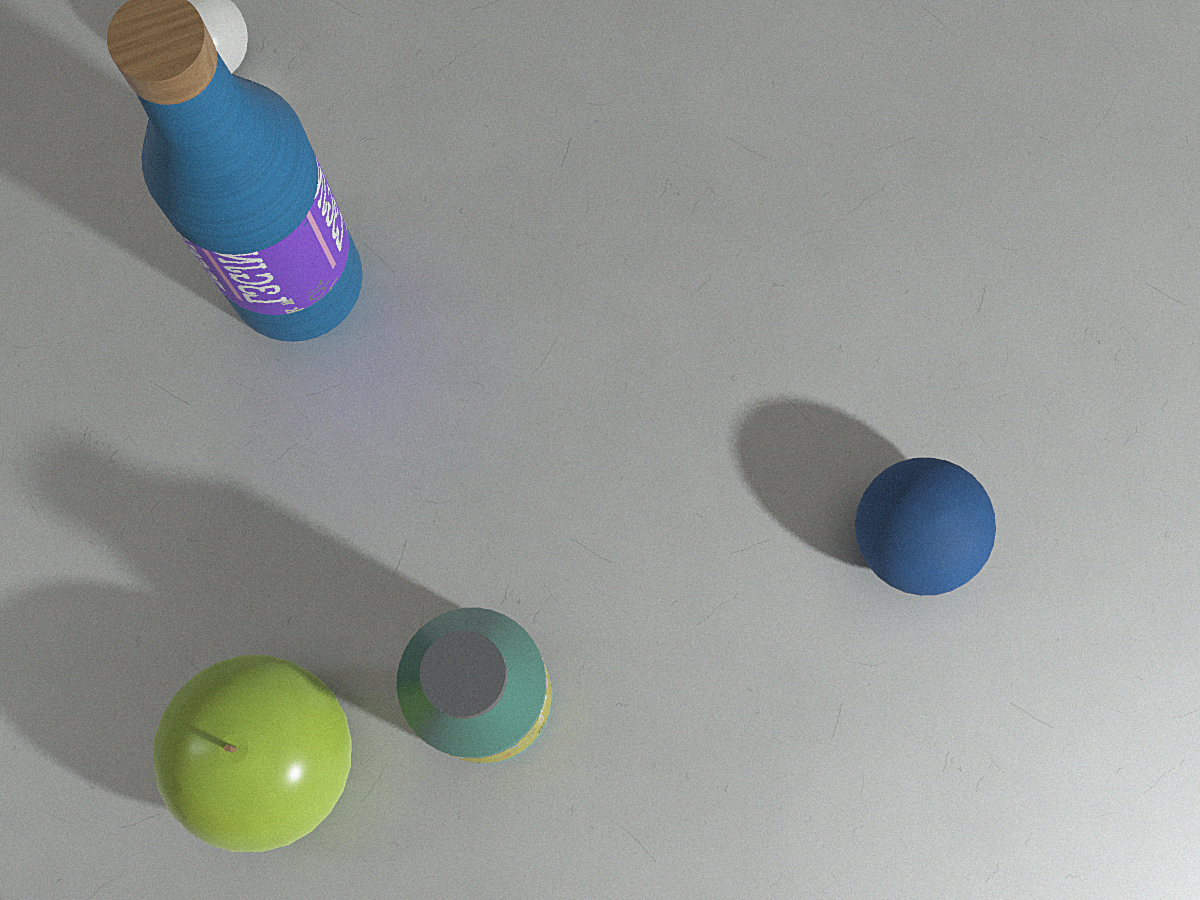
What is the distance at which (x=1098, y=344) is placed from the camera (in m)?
0.724

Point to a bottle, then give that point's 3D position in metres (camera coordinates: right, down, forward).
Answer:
(236, 176), at (-0.125, -0.094, 0.569)

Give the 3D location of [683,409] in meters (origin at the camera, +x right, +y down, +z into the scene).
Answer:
(0.036, -0.018, 0.718)

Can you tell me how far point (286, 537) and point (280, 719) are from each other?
106 mm

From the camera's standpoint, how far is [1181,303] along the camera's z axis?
2.387ft

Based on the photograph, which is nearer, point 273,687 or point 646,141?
point 273,687

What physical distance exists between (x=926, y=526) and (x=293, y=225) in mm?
270

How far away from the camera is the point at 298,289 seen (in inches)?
26.18

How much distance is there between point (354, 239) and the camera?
736 mm

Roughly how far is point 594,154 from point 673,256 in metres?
0.060

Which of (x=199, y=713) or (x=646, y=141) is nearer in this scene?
(x=199, y=713)

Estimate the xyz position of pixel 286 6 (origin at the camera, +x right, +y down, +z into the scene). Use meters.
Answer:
(-0.144, -0.204, 0.761)

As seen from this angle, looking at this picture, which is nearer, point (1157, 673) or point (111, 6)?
point (1157, 673)

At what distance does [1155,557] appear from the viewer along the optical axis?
703 mm

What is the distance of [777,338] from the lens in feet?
2.378

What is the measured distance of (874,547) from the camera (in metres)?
0.664

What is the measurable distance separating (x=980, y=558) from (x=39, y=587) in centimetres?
39.3

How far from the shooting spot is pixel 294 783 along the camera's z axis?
0.622m
